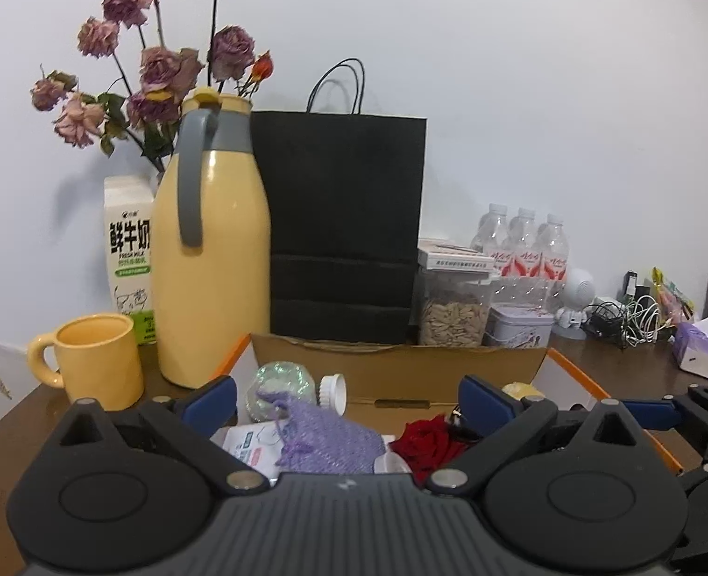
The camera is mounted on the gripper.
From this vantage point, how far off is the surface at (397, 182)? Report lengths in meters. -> Roughly 0.445 m from the viewpoint.
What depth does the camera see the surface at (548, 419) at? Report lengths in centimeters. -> Looks like 7.9 cm.
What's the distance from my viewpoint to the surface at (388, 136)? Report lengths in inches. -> Its depth is about 17.0 in.
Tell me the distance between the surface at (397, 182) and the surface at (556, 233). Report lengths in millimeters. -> Best guess: 341 mm.
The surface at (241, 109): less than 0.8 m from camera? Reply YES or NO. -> YES.
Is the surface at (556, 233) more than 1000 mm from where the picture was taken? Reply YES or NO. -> NO.
